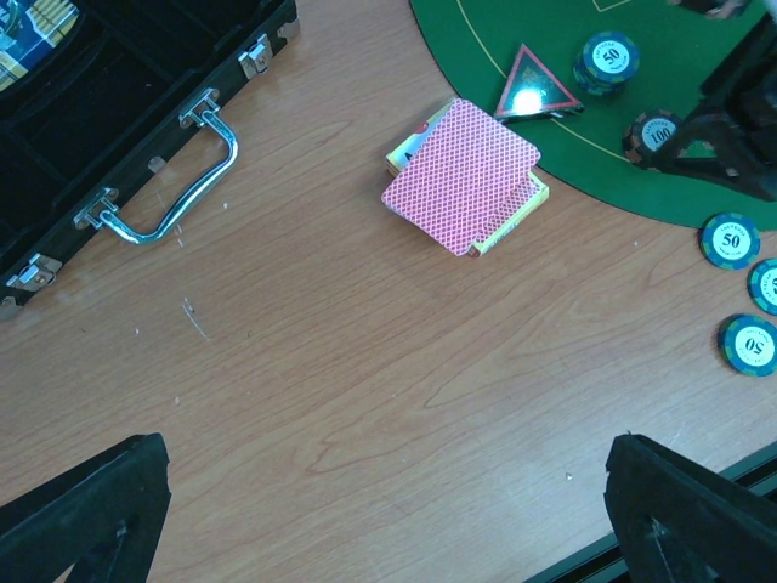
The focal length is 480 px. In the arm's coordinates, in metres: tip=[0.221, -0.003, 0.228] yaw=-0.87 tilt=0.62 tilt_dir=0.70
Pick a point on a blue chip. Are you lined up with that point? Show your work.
Blue chip: at (730, 242)
Where the gripper would land if lowered vertically: (387, 407)
Error right in the picture ~ 0.237 m
Error up in the picture ~ 0.109 m
Picture right, in the arm's axes = (cos(yaw), sin(yaw)) = (cos(-0.87), sin(-0.87)) = (0.645, -0.764)
Picture up, in the arm's axes = (-sin(yaw), cos(yaw)) = (0.764, 0.645)
Move = error right * picture right + error up * picture up = 0.237 * (0.645, -0.764) + 0.109 * (0.764, 0.645) = (0.236, -0.111) m
New position = tip + move = (0.221, -0.003) + (0.236, -0.111) = (0.457, -0.114) m
Distance to move = sqrt(0.236**2 + (-0.111)**2) = 0.261 m
Lined up (within 0.02 m)? 0.261 >= 0.02, so no
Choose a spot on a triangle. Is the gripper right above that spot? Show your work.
Triangle: at (532, 91)
Where the gripper would land if lowered vertically: (387, 407)
Error right in the picture ~ 0.104 m
Error up in the picture ~ 0.217 m
Picture right, in the arm's axes = (cos(yaw), sin(yaw)) = (cos(-0.87), sin(-0.87)) = (0.645, -0.764)
Picture up, in the arm's axes = (-sin(yaw), cos(yaw)) = (0.764, 0.645)
Move = error right * picture right + error up * picture up = 0.104 * (0.645, -0.764) + 0.217 * (0.764, 0.645) = (0.233, 0.061) m
New position = tip + move = (0.221, -0.003) + (0.233, 0.061) = (0.454, 0.058) m
Distance to move = sqrt(0.233**2 + 0.061**2) = 0.241 m
Lined up (within 0.02 m)? 0.241 >= 0.02, so no
